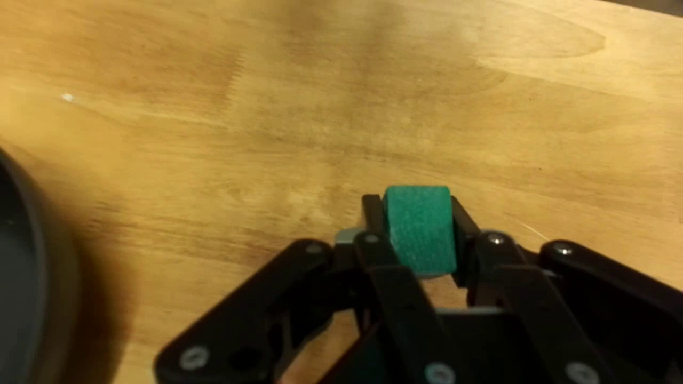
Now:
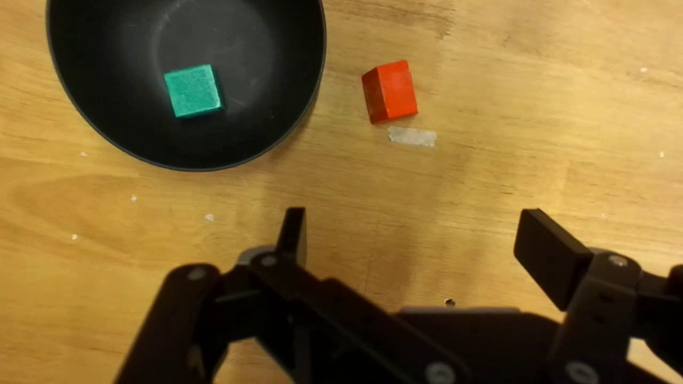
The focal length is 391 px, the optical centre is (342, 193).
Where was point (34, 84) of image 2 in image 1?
out of view
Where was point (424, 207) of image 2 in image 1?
out of view
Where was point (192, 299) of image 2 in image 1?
on the gripper
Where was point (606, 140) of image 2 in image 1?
out of view
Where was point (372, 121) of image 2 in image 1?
out of view
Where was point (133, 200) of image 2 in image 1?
out of view
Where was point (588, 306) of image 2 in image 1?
on the gripper
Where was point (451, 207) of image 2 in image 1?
out of view
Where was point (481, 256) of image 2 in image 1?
out of view
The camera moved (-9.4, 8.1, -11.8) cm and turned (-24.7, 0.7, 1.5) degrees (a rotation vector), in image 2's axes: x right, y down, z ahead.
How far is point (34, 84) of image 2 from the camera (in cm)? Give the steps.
Match in image 1: out of view, so can't triangulate
Depth ≈ 32.3 cm
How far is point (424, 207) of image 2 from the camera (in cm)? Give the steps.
Match in image 1: out of view, so can't triangulate
Depth ≈ 34.8 cm
